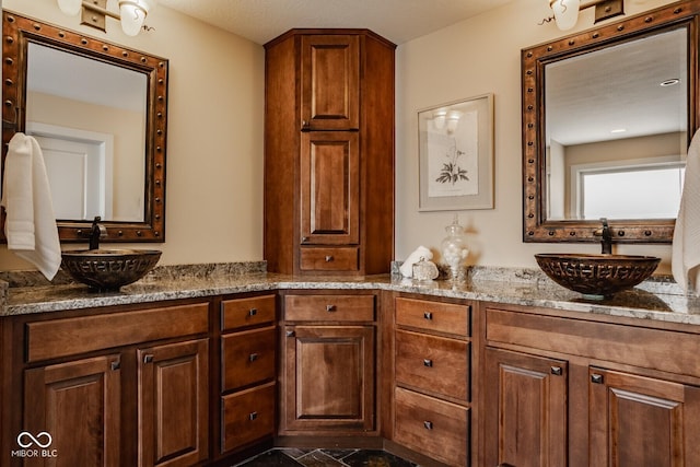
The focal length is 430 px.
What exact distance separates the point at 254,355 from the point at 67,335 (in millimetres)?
857

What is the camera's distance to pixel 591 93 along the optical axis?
84.7 inches

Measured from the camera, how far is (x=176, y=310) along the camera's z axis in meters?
1.92

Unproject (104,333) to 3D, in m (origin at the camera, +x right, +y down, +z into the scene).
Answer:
(-0.97, 0.39, 1.70)

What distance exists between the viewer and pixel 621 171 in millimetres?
2047

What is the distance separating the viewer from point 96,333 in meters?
1.68

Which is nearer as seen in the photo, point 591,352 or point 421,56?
point 591,352

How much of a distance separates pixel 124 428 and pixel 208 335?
489mm

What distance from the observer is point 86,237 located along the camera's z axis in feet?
7.08

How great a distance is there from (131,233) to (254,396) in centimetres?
108

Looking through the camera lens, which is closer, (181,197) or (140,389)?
(140,389)

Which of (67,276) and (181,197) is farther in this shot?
(181,197)

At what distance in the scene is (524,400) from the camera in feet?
5.85

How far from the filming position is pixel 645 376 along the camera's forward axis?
4.92 feet

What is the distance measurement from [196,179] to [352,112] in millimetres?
1044

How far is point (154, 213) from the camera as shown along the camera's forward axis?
241cm

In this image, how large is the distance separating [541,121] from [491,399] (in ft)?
4.68

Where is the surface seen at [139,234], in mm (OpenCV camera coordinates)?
(-1144, 6, 2344)

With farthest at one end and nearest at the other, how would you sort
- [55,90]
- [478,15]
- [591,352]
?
[478,15] > [55,90] > [591,352]

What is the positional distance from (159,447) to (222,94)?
201cm

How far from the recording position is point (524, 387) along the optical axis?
1.78m

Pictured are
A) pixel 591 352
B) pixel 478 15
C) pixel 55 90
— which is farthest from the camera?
pixel 478 15

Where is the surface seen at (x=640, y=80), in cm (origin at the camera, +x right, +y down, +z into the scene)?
(135, -71, 201)
